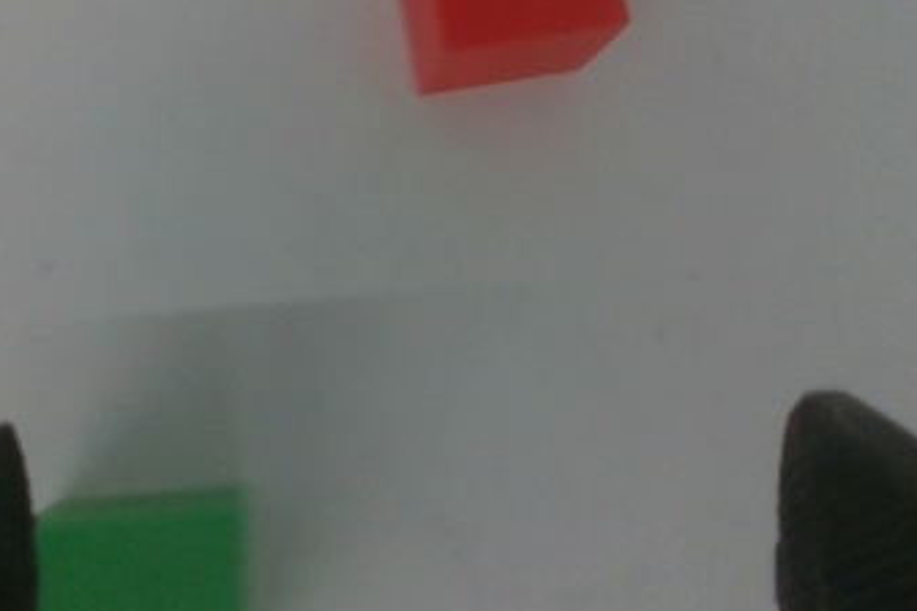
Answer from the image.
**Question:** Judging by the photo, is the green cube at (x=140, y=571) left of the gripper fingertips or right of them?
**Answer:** left

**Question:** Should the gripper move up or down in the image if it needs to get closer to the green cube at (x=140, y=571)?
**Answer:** down

